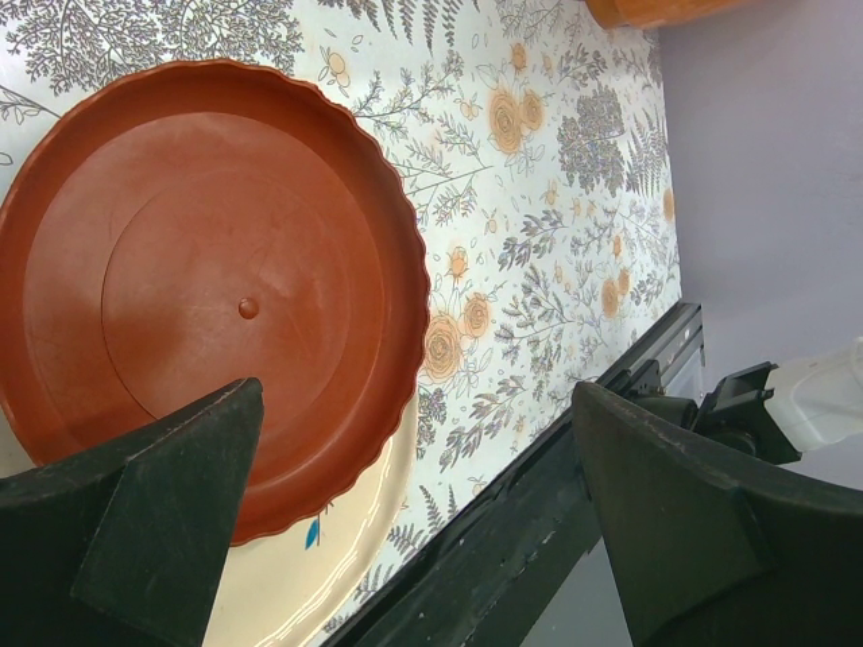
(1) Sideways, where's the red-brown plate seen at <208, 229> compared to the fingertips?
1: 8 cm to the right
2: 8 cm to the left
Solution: 2: 8 cm to the left
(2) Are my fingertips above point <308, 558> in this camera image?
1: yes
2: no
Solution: 1: yes
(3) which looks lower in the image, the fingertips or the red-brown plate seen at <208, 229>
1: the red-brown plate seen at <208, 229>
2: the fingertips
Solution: 2: the fingertips
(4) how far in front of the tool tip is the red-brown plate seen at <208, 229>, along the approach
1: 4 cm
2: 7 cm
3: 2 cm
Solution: 2: 7 cm
